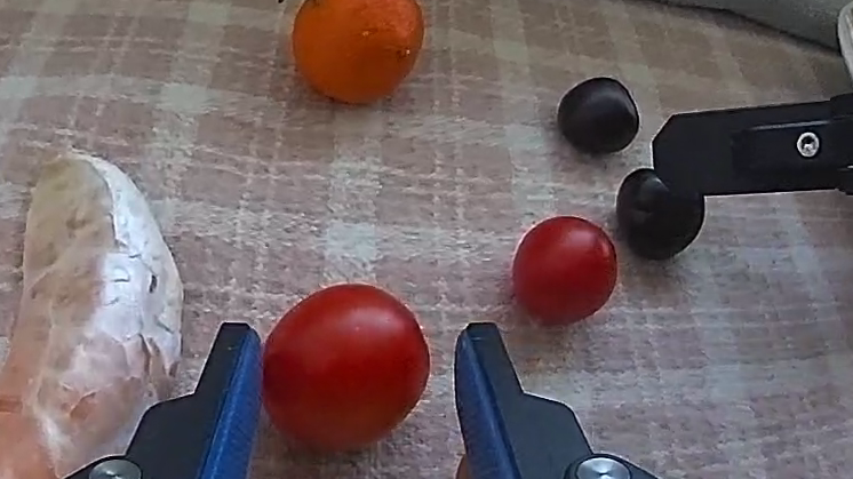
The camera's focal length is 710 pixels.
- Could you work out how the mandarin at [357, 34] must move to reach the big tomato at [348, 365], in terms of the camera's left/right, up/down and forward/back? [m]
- 0.001 metres to the left, 0.068 metres down, 0.057 metres back
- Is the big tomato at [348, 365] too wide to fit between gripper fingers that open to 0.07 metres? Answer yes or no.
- no
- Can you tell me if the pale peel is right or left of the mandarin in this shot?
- left
